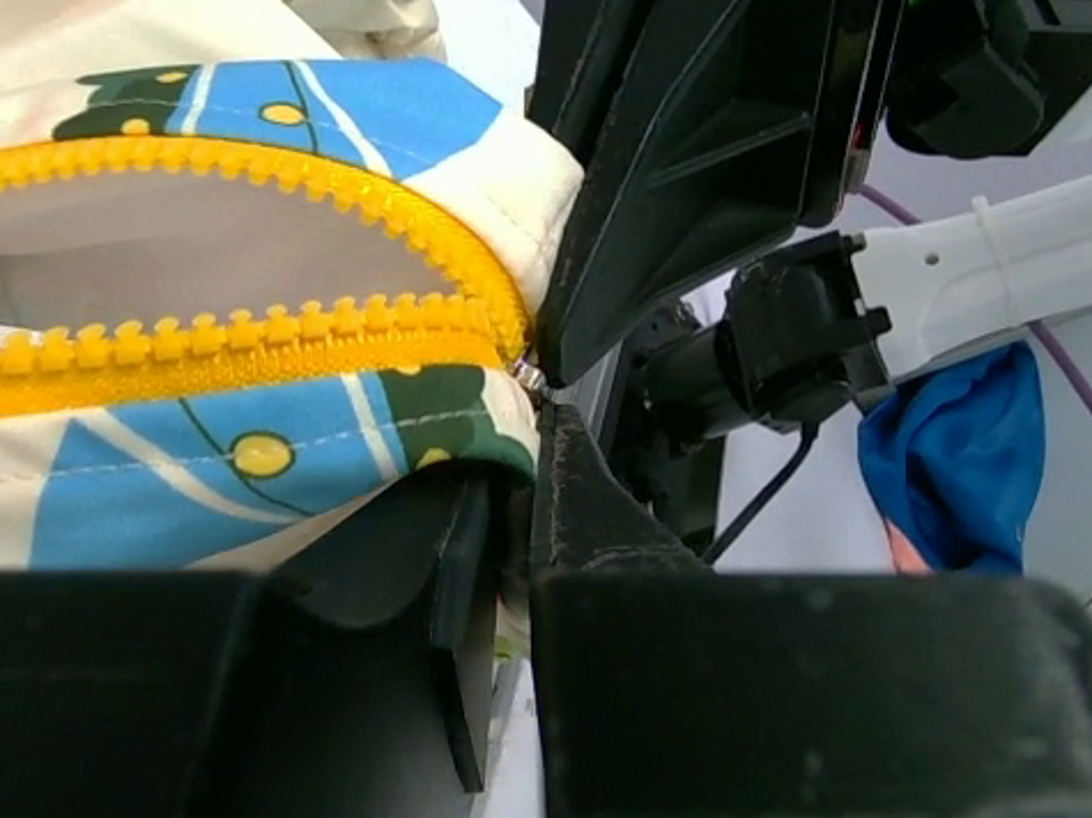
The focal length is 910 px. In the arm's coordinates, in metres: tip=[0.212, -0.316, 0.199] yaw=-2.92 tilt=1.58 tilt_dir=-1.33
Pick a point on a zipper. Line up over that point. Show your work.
Zipper: pixel (185, 348)
Spot straight below the gripper: (30, 670)
Offset right in the picture ≈ -0.057 m (measured in the arm's xy plane; from this camera angle, the point appears right of the landing spot)
Offset up in the picture ≈ -0.017 m (measured in the arm's xy plane; from this camera angle, the point appears above the landing spot)
Picture right, in the arm's axes = (cos(yaw), sin(yaw)) = (cos(-2.92), sin(-2.92)) = (-0.976, -0.220)
Picture up, in the arm's axes = (-sin(yaw), cos(yaw)) = (0.220, -0.976)
Move = offset right × picture right + offset up × picture up = -0.057 × (-0.976, -0.220) + (-0.017) × (0.220, -0.976) = (0.052, 0.029) m
New position = tip + move = (0.212, -0.316) + (0.052, 0.029) = (0.264, -0.287) m
Length of the move = √(0.052² + 0.029²) = 0.060 m
Lined up before moving (within 0.02 m)? 0.060 ≥ 0.02, so no
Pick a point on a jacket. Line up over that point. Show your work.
Jacket: pixel (277, 106)
Spot straight below the gripper: (30, 670)
Offset right in the picture ≈ -0.059 m (measured in the arm's xy plane; from this camera angle, the point appears right of the landing spot)
Offset up in the picture ≈ 0.019 m
Picture right, in the arm's axes = (cos(yaw), sin(yaw)) = (cos(-2.92), sin(-2.92)) = (-0.976, -0.220)
Picture up, in the arm's axes = (-sin(yaw), cos(yaw)) = (0.220, -0.976)
Move = offset right × picture right + offset up × picture up = -0.059 × (-0.976, -0.220) + 0.019 × (0.220, -0.976) = (0.062, -0.006) m
New position = tip + move = (0.212, -0.316) + (0.062, -0.006) = (0.274, -0.322) m
Length of the move = √(0.062² + (-0.006)²) = 0.062 m
Lined up before moving (within 0.02 m)? 0.062 ≥ 0.02, so no
